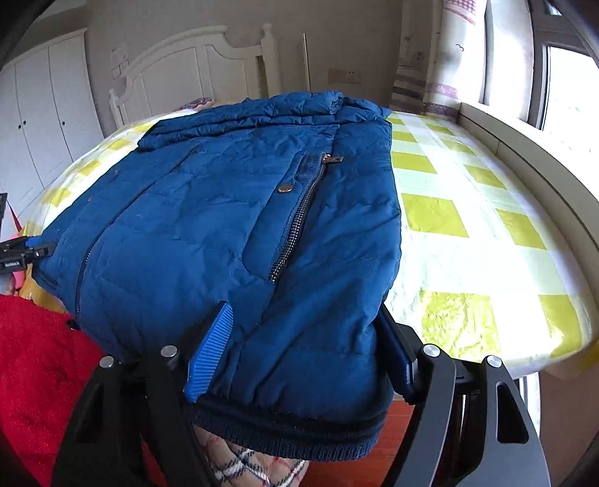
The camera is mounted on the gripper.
Would you say pixel (432, 213) sits under 120 millimetres away from the camera? Yes or no?
Answer: no
Judge whether the white headboard near (193, 69) lies more than 700 millimetres away from the camera. Yes or no?
Answer: yes
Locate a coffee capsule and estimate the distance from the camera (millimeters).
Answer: no coffee capsule in view
From the camera, how far is pixel (162, 69)? (in millimeters)
Answer: about 1045 millimetres
